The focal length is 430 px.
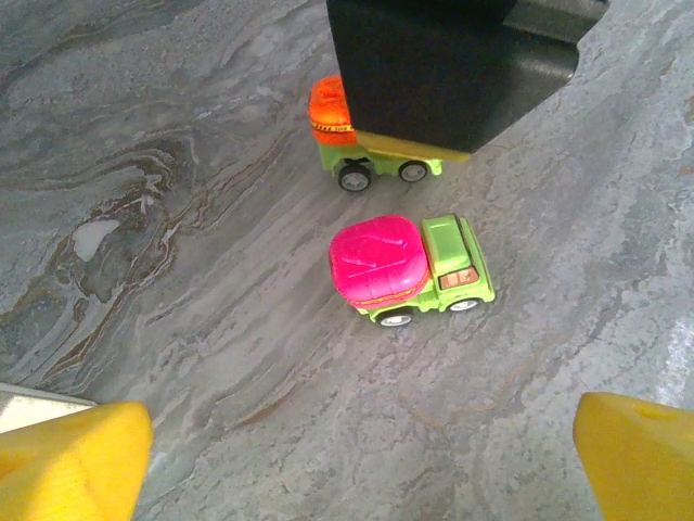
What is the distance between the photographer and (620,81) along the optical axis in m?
0.183

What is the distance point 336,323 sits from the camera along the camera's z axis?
154 millimetres

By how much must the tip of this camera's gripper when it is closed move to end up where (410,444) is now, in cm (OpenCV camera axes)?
(1.7, 2.3, 4.1)

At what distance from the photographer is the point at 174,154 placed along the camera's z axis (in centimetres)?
20.1

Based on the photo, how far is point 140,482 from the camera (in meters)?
0.091

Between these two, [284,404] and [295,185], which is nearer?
[284,404]

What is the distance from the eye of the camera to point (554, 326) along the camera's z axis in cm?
14.3

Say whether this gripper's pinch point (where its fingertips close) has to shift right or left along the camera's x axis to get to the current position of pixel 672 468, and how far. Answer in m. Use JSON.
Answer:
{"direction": "right", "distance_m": 0.050}

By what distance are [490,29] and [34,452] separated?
12.0 centimetres

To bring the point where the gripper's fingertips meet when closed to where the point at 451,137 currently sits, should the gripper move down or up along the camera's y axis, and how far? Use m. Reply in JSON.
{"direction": "up", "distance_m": 0.069}

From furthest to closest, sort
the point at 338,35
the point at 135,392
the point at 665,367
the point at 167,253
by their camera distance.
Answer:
the point at 167,253
the point at 135,392
the point at 665,367
the point at 338,35

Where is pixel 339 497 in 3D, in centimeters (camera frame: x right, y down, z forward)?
(-0.4, 7.3, 13.0)

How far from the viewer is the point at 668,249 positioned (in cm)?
14.9

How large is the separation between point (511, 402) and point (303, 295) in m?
0.080

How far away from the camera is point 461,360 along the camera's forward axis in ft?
0.469

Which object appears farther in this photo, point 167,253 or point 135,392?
point 167,253

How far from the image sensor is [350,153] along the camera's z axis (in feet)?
0.524

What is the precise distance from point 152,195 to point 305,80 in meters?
0.091

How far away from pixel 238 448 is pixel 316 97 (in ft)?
0.410

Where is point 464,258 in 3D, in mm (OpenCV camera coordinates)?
(34, -1, 127)

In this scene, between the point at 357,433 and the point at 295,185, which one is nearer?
the point at 357,433

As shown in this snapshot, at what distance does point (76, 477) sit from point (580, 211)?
0.169 metres

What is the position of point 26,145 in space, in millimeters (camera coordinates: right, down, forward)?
(-168, -59, 217)

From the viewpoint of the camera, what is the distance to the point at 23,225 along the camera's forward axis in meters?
0.195

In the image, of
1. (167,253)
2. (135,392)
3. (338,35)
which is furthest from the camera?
(167,253)

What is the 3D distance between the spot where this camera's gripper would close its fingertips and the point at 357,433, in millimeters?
49

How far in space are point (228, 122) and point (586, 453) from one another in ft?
0.629
